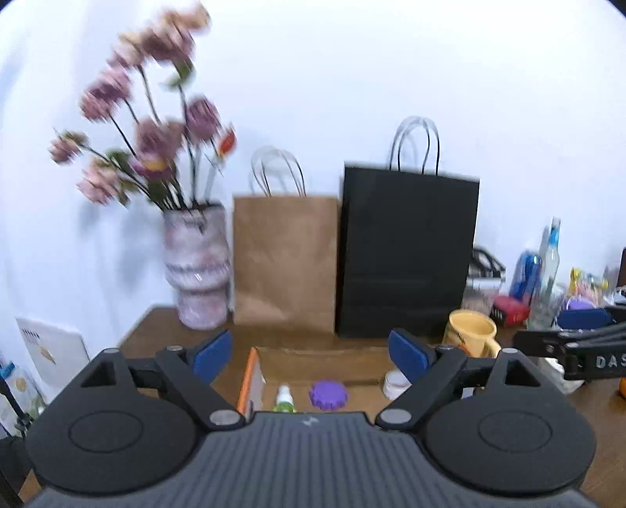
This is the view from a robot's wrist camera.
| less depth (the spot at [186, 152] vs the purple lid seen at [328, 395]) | the purple lid seen at [328, 395] |
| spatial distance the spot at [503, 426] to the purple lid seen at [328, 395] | 14.5 in |
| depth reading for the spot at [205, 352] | 4.5 in |
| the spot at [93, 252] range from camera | 24.3 in |
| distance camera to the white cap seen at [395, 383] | 15.7 in |
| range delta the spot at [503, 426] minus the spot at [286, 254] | -20.2 in |
